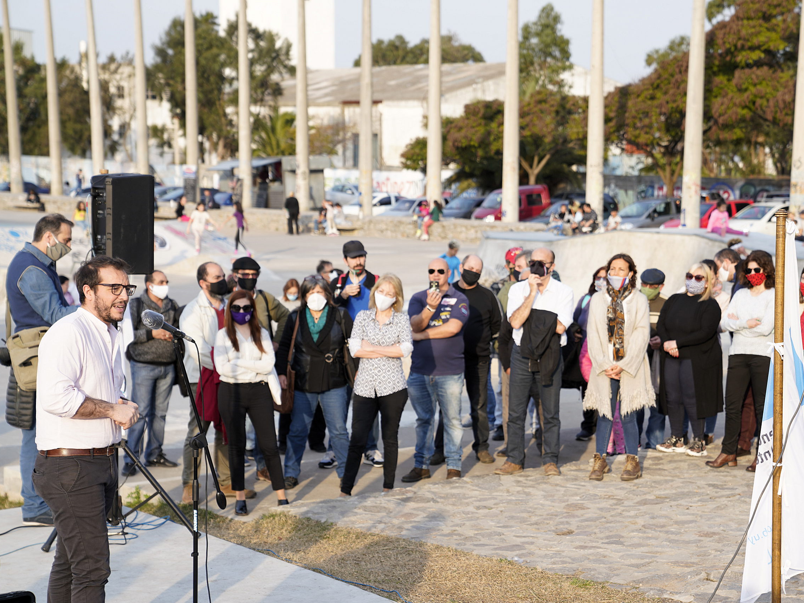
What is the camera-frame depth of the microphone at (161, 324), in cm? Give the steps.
Edges: (141, 319), (195, 340)
Actual span across the view ~ 27.3 cm
Span in pixels = sqrt((195 - 141)**2 + (340 - 319)**2) = 58 px
Focal length ~ 1030 px
Distance from the camera = focal length * actual span / span in pixels = 1030 * 27.3 / 58 = 484.8 cm
